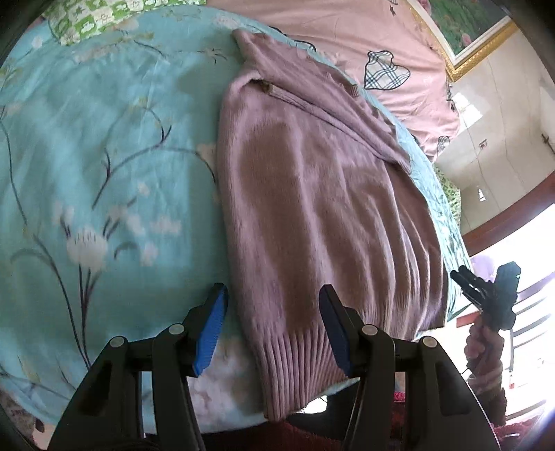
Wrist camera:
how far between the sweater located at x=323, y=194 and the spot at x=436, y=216 around 21.4 in
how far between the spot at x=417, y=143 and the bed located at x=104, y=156 around 42.4 in
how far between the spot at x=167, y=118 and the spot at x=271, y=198 around 4.7 in
